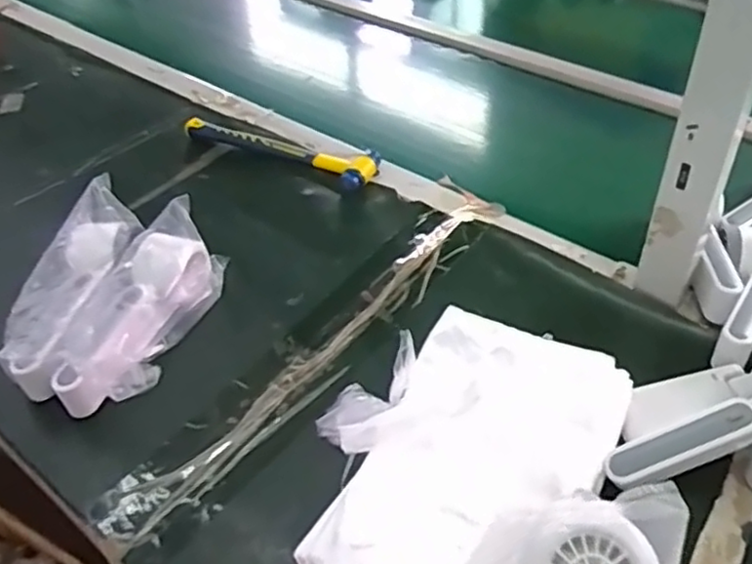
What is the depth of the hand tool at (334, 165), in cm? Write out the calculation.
Edges: (186, 133), (379, 171)
True size across the view ≈ 22.8 cm
Size in the image = √((379 - 186)² + (171 - 133)²) = 197 px
Focal length ≈ 670 px
Distance = focal length · true size / size in the image = 670 · 22.8 / 197 = 77.5 cm
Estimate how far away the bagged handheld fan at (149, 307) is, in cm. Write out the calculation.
Edges: (201, 236), (66, 410)
True size across the view ≈ 18.4 cm
Size in the image = √((201 - 66)² + (410 - 236)²) = 220 px
Distance = focal length · true size / size in the image = 670 · 18.4 / 220 = 56.0 cm
